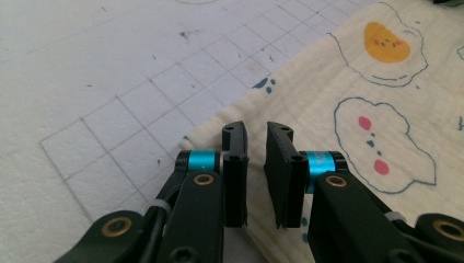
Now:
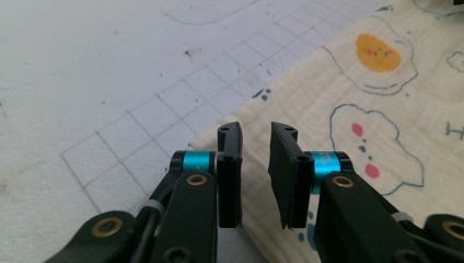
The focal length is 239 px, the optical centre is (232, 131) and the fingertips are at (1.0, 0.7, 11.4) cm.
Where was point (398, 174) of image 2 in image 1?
[409, 171]
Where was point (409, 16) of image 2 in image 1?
[418, 5]
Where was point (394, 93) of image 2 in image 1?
[404, 85]
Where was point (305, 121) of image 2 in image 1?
[307, 116]
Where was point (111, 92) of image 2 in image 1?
[97, 75]
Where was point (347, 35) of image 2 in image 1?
[355, 23]
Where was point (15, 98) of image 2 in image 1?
out of view
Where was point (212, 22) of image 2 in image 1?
[211, 2]
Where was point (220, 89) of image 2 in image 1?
[219, 75]
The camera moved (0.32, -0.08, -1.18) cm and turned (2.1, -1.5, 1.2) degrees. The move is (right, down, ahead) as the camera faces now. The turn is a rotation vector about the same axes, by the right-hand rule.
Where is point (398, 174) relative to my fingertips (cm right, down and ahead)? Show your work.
Same point in image 1: (409, 171)
Lens distortion: small
With the camera's turn undone = (409, 171) rotated by (-2.1, 1.5, -1.2) degrees = (421, 177)
Disparity in x = 421 − 398 = 23 px
Pixels from centre = 421 − 232 = 189 px
Depth = (focal length × move right − pixels from centre × move ahead) / disparity = (239 × 0.32 − 189 × (-1.18)) / 23 = (76.48 − (-223.02)) / 23 = 299.5 / 23 = 13.0 cm
Right of the camera ≈ 9.2 cm
Down from the camera ≈ 2.4 cm
From the fingertips = (right, down, depth) − fingertips = (9.2, 2.4, 13.0) − (1.0, 0.7, 11.4) = (8.2, 1.7, 1.6) cm
Would closing now pinch that exact spot? no
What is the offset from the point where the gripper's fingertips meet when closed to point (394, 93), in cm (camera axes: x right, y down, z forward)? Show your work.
Same point in image 1: (404, 85)
Lens distortion: small
With the camera's turn undone = (404, 85) rotated by (-2.1, 1.5, -1.2) degrees = (412, 90)
Disparity in x = 412 − 394 = 18 px
Pixels from centre = 412 − 232 = 180 px
Depth = (focal length × move right − pixels from centre × move ahead) / disparity = (239 × 0.32 − 180 × (-1.18)) / 18 = (76.48 − (-212.4)) / 18 = 288.88 / 18 = 16.0 cm
Right of the camera ≈ 11.0 cm
Down from the camera ≈ -2.6 cm
From the fingertips = (right, down, depth) − fingertips = (11.0, -2.6, 16.0) − (1.0, 0.7, 11.4) = (10.0, -3.3, 4.6) cm
Would closing now pinch that exact spot? no
